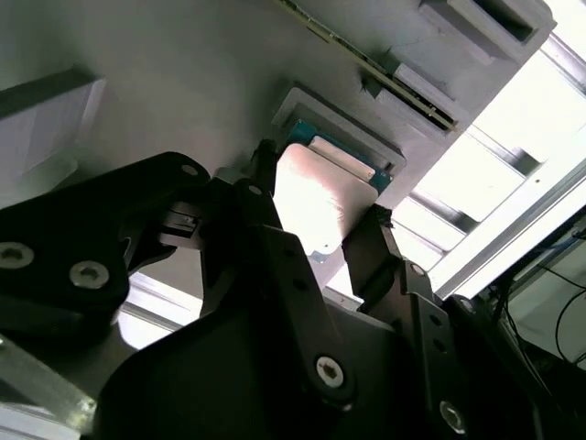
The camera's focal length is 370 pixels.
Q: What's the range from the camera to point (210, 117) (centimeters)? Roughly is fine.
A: Close to 16 cm.
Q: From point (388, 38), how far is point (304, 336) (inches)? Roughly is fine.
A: Roughly 5 in in a straight line.
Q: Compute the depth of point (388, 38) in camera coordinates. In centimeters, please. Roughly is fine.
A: Maybe 14 cm.
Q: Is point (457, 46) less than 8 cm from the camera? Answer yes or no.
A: no
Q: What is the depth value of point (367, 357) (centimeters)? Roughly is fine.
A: It's about 8 cm away.
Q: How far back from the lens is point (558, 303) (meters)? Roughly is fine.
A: Point (558, 303) sits about 1.16 m away.
